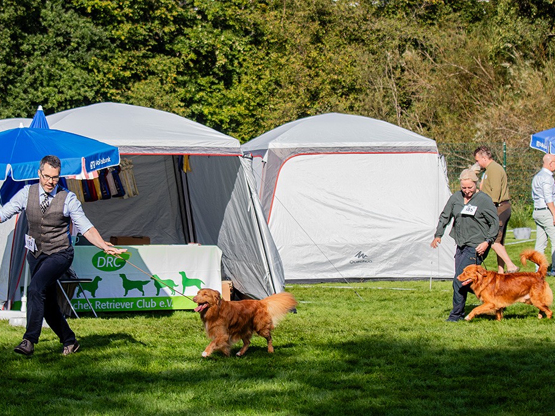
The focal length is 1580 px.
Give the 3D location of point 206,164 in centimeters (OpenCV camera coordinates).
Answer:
(-104, -64, 2329)

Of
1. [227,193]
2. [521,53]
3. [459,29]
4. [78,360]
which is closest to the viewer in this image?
[78,360]

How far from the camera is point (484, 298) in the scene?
16251 millimetres

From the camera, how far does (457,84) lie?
50.9 metres

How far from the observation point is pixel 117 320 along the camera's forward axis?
57.6 feet

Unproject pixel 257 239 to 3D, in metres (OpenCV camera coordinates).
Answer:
(-0.25, 0.39, 19.67)

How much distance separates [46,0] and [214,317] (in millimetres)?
42480

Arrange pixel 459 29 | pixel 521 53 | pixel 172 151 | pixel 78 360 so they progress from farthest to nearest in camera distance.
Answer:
pixel 459 29 > pixel 521 53 > pixel 172 151 > pixel 78 360

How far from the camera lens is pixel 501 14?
4743 centimetres

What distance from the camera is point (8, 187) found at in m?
15.9

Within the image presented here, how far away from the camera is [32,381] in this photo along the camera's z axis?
39.5ft

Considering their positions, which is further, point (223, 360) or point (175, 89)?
point (175, 89)

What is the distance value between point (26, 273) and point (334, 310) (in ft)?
12.6

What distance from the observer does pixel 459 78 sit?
51202 mm

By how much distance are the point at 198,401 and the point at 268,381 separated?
1123 millimetres

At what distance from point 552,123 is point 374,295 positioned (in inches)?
894

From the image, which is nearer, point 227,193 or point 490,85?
point 227,193

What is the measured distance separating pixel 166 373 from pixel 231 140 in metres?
5.93

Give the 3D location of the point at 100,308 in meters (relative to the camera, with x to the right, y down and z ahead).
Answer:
(-2.04, 1.16, 18.22)

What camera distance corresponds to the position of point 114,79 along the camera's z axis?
55.7 m

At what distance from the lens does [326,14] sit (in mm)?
54983

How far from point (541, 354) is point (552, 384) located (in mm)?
1860

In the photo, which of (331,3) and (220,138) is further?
(331,3)
